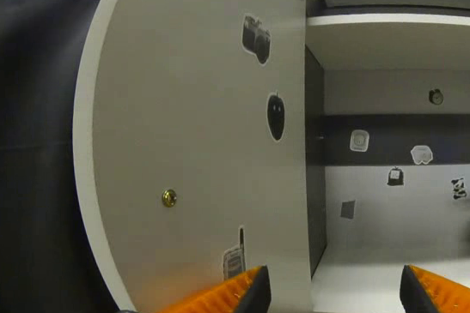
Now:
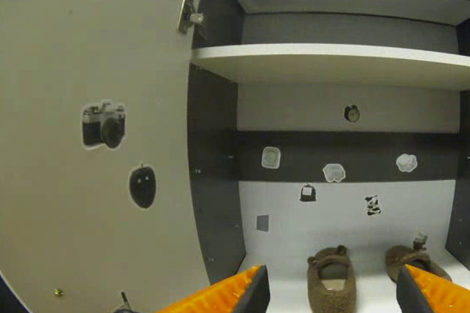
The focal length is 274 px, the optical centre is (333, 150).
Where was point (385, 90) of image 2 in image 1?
[466, 75]
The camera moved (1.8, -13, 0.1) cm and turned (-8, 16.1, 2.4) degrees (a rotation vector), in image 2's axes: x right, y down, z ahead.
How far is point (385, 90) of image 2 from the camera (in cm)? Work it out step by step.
Same point in image 1: (466, 75)
Lens distortion: too large to triangulate
Depth ≈ 56.4 cm
